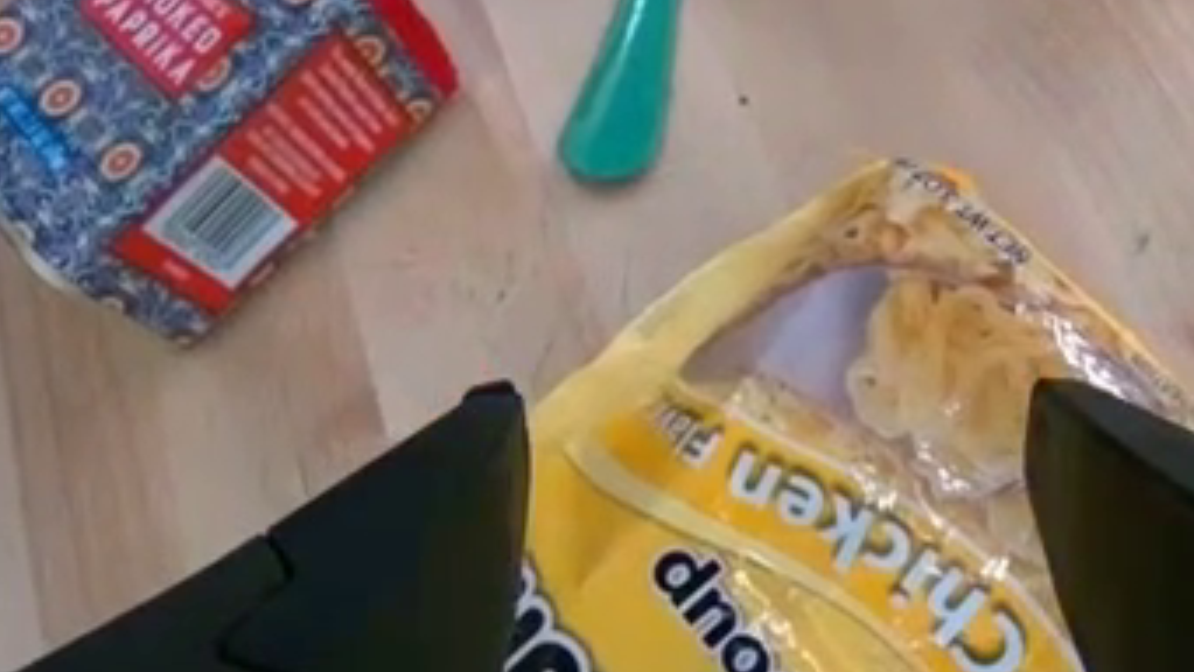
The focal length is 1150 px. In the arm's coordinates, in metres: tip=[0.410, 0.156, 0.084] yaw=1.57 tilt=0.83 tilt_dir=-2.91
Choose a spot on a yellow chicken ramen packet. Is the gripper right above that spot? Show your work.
Yellow chicken ramen packet: at (880, 544)
Where the gripper would land: (870, 548)
Offset right in the picture ≈ 0.001 m
Offset up in the picture ≈ 0.001 m
Picture right, in the arm's axes = (cos(yaw), sin(yaw)) = (cos(1.57), sin(1.57)) = (0.001, 1.000)
Picture up, in the arm's axes = (-sin(yaw), cos(yaw)) = (-1.000, 0.001)
Move = offset right × picture right + offset up × picture up = 0.001 × (0.001, 1.000) + 0.001 × (-1.000, 0.001) = (-0.001, 0.001) m
New position = tip + move = (0.410, 0.156) + (-0.001, 0.001) = (0.409, 0.157) m
Distance to move = √((-0.001)² + 0.001²) = 0.001 m
Lined up (within 0.02 m)? 0.001 < 0.02, so yes
